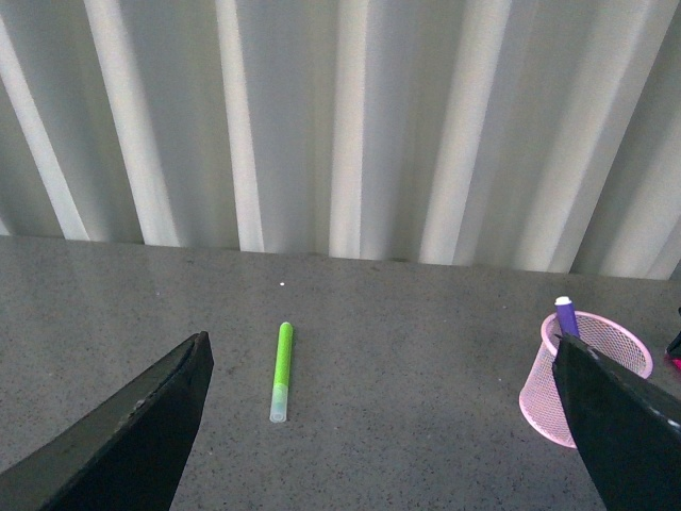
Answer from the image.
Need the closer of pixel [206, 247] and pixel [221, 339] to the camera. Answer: Pixel [221, 339]
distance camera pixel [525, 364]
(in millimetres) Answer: About 492 millimeters
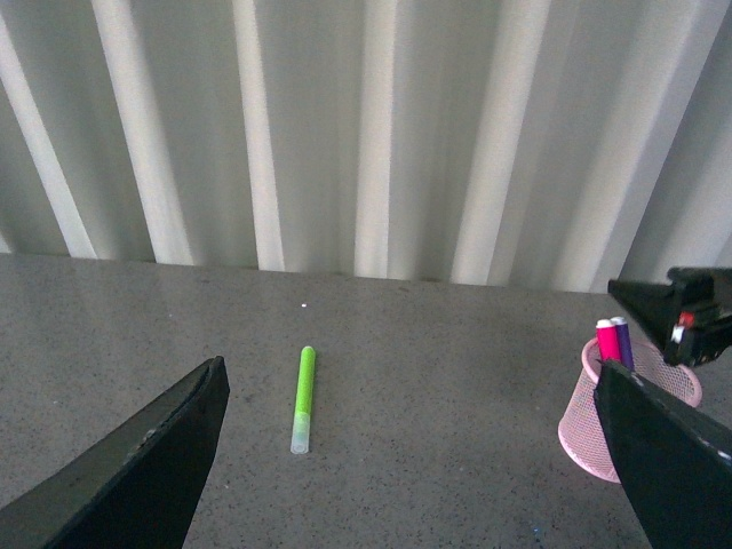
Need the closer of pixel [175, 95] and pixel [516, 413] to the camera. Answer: Pixel [516, 413]
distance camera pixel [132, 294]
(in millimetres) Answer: About 615 millimeters
